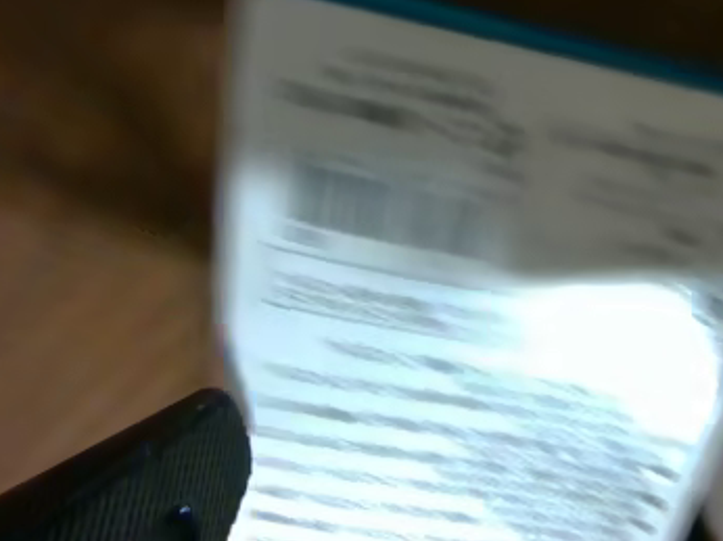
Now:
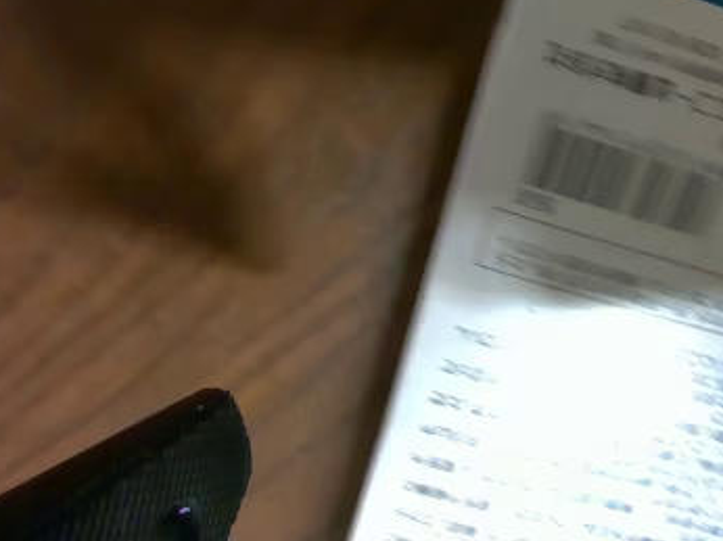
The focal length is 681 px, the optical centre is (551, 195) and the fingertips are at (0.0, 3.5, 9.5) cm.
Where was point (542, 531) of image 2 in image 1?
out of view
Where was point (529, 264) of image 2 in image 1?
[314, 297]
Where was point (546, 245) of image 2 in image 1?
[327, 278]
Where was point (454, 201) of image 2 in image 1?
[227, 240]
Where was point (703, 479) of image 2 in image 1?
[537, 488]
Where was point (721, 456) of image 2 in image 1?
[552, 465]
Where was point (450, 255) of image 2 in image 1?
[235, 293]
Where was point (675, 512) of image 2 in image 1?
[517, 520]
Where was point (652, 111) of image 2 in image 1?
[403, 142]
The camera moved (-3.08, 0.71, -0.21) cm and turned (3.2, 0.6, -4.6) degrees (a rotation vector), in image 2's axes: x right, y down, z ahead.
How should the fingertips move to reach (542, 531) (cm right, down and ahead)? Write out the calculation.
Same point in image 1: out of view, so can't triangulate
Estimated depth ≈ 10.9 cm
Right of the camera = (x - centre x) · depth / focal length = (542 - 551) · 10.9 / 681 = -0.1 cm
Down from the camera = (y - centre y) · depth / focal length = (531 - 195) · 10.9 / 681 = 5.4 cm
Offset = (right, down, depth) - fingertips = (-0.1, 5.4, 10.9) - (0.0, 3.5, 9.5) = (-0.1, 1.9, 1.4) cm
Between the fingers? no
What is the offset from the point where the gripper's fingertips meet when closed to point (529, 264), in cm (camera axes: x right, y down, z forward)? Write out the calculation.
Same point in image 1: (314, 297)
Lens distortion: small
With the camera's turn undone = (314, 297) rotated by (-3.2, -0.6, 4.6) degrees = (295, 317)
Parallax in x = 295 - 529 = -234 px
Pixels from centre = 295 - 551 = -256 px
Depth = (focal length · move right - pixels from centre · move ahead) / parallax = (681 · (-3.08) - (-256) · (-0.21)) / (-234) = (-2097.48 - 53.76) / (-234) = -2151.24 / (-234) = 9.2 cm
Right of the camera = (x - centre x) · depth / focal length = (529 - 551) · 9.2 / 681 = -0.3 cm
Down from the camera = (y - centre y) · depth / focal length = (264 - 195) · 9.2 / 681 = 0.9 cm
Offset = (right, down, depth) - fingertips = (-0.3, 0.9, 9.2) - (0.0, 3.5, 9.5) = (-0.3, -2.6, -0.3) cm
Between the fingers? no
